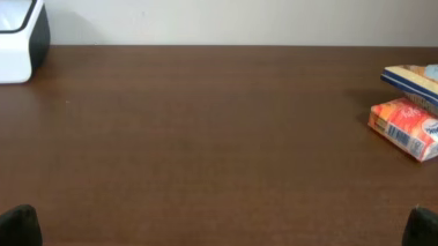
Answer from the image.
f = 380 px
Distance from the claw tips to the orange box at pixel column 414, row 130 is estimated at 0.348 meters.
